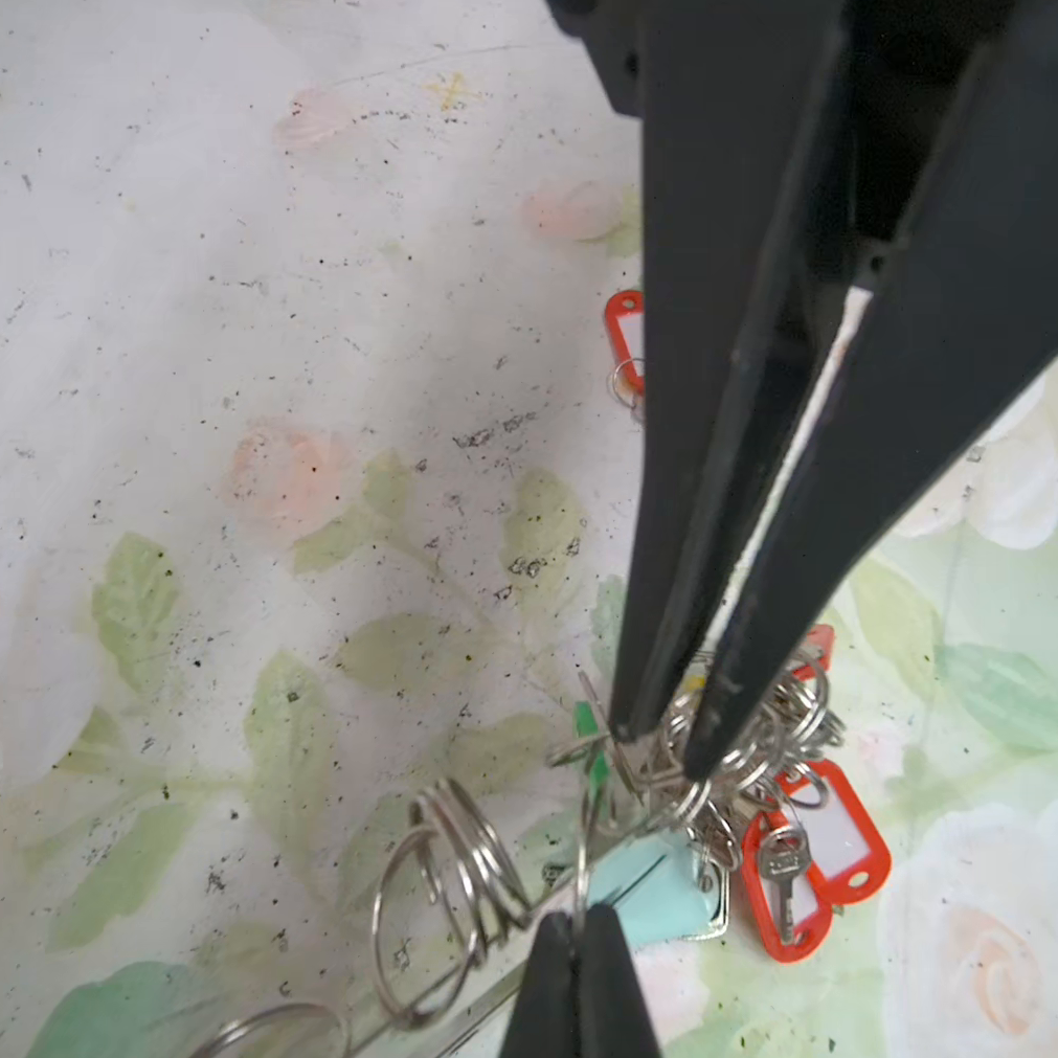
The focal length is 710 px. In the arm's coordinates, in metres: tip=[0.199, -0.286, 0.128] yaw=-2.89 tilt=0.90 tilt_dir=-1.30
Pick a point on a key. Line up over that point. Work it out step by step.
Key: at (784, 851)
Where the gripper would land: (580, 929)
Offset right in the image ≈ 0.058 m
Offset up in the image ≈ 0.018 m
Image right, in the arm's axes = (cos(yaw), sin(yaw)) = (cos(-2.89), sin(-2.89)) = (-0.969, -0.249)
Image up, in the arm's axes = (-sin(yaw), cos(yaw)) = (0.249, -0.969)
Move = offset right × image right + offset up × image up = 0.058 × (-0.969, -0.249) + 0.018 × (0.249, -0.969) = (-0.052, -0.032) m
New position = tip + move = (0.199, -0.286) + (-0.052, -0.032) = (0.147, -0.318) m
Length of the move = √((-0.052)² + (-0.032)²) = 0.061 m
Already lined up (within 0.02 m)? 0.061 ≥ 0.02, so no
